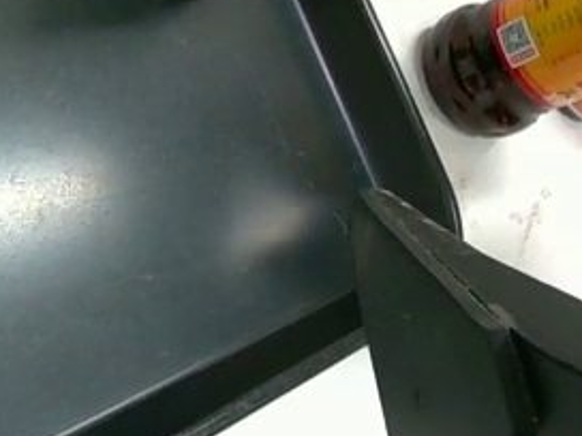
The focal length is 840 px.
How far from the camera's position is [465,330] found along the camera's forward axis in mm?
98

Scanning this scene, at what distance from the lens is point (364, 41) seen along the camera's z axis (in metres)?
0.353

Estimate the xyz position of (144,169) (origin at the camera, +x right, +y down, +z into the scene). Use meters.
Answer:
(-0.051, -0.017, 0.284)

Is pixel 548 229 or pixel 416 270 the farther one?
pixel 548 229

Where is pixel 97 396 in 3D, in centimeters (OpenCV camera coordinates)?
(-5.8, 5.3, 25.2)

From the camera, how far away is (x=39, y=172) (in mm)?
258

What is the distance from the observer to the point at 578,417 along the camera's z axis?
0.073 metres

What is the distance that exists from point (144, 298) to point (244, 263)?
0.045 m

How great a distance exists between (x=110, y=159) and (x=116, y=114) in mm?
17

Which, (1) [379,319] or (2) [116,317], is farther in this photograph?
(2) [116,317]

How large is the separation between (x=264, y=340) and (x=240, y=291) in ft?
0.061

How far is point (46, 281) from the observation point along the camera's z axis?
250 mm

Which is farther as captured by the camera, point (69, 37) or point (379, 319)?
point (69, 37)

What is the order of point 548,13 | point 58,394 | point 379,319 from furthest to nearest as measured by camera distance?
point 548,13 > point 58,394 > point 379,319

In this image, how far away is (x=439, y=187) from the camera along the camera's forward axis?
0.351 m

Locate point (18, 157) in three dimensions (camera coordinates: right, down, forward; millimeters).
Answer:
(-86, -19, 254)

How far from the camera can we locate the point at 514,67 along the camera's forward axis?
0.371 meters

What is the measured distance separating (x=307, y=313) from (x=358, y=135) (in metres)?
0.086

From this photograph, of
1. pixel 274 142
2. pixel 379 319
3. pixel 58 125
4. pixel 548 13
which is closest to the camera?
pixel 379 319

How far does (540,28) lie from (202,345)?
0.197 metres

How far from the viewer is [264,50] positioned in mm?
339

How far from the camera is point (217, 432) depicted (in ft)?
0.829

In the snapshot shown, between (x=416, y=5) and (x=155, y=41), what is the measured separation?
0.551 ft
